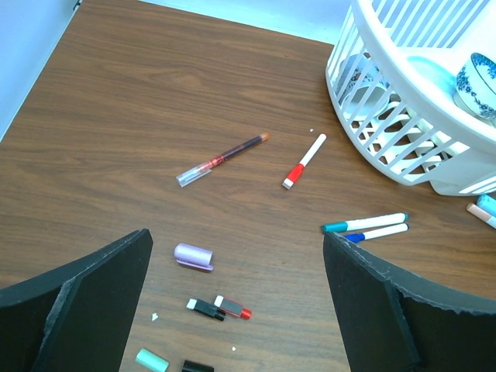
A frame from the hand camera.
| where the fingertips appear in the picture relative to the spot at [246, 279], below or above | Above. |
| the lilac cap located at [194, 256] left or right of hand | Left. |
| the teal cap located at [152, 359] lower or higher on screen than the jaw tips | Lower. |
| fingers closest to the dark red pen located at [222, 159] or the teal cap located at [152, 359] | The teal cap. |
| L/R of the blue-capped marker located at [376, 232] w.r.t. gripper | Right. |
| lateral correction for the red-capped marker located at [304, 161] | Right. |
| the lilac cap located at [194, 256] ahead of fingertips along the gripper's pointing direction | 8.0cm. |
